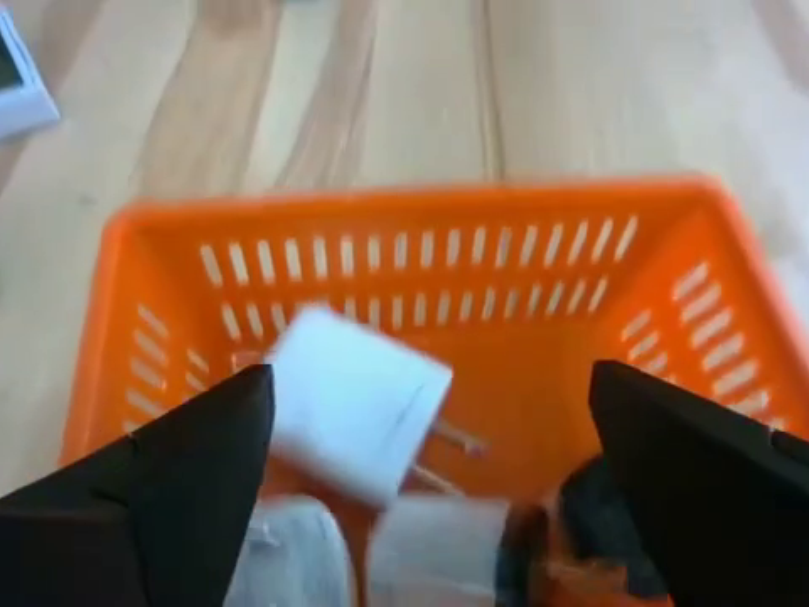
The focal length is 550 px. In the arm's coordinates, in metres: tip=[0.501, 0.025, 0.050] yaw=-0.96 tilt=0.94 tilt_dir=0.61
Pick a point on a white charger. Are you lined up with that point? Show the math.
White charger: pixel (353, 405)
Spot straight below the gripper: (432, 470)
Gap right in the picture ~ -0.021 m
Gap up in the picture ~ 0.008 m
Picture right, in the arm's axes = (cos(yaw), sin(yaw)) = (cos(-0.96), sin(-0.96)) = (0.574, -0.819)
Picture up, in the arm's axes = (-sin(yaw), cos(yaw)) = (0.819, 0.574)
Move = gap right * picture right + gap up * picture up = -0.021 * (0.574, -0.819) + 0.008 * (0.819, 0.574) = (-0.006, 0.022) m
New position = tip + move = (0.501, 0.025) + (-0.006, 0.022) = (0.495, 0.047) m
Length of the move = sqrt((-0.006)**2 + 0.022**2) = 0.023 m
Lined up (within 0.02 m)? 0.023 >= 0.02, so no
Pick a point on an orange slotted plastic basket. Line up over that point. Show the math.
Orange slotted plastic basket: pixel (447, 321)
Spot straight below the gripper: (432, 470)
Gap right in the picture ~ 0.005 m
Gap up in the picture ~ 0.044 m
Picture right, in the arm's axes = (cos(yaw), sin(yaw)) = (cos(-0.96), sin(-0.96)) = (0.574, -0.819)
Picture up, in the arm's axes = (-sin(yaw), cos(yaw)) = (0.819, 0.574)
Move = gap right * picture right + gap up * picture up = 0.005 * (0.574, -0.819) + 0.044 * (0.819, 0.574) = (0.039, 0.021) m
New position = tip + move = (0.501, 0.025) + (0.039, 0.021) = (0.540, 0.046) m
Length of the move = sqrt(0.039**2 + 0.021**2) = 0.044 m
Lined up to begin with (within 0.02 m)? 0.044 >= 0.02, so no
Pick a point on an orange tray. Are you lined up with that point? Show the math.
Orange tray: pixel (432, 277)
Spot straight below the gripper: (432, 470)
Gap right in the picture ~ -0.001 m
Gap up in the picture ~ 0.046 m
Picture right, in the arm's axes = (cos(yaw), sin(yaw)) = (cos(-0.96), sin(-0.96)) = (0.574, -0.819)
Picture up, in the arm's axes = (-sin(yaw), cos(yaw)) = (0.819, 0.574)
Move = gap right * picture right + gap up * picture up = -0.001 * (0.574, -0.819) + 0.046 * (0.819, 0.574) = (0.037, 0.027) m
New position = tip + move = (0.501, 0.025) + (0.037, 0.027) = (0.538, 0.052) m
Length of the move = sqrt(0.037**2 + 0.027**2) = 0.046 m
Lined up (within 0.02 m)? 0.046 >= 0.02, so no
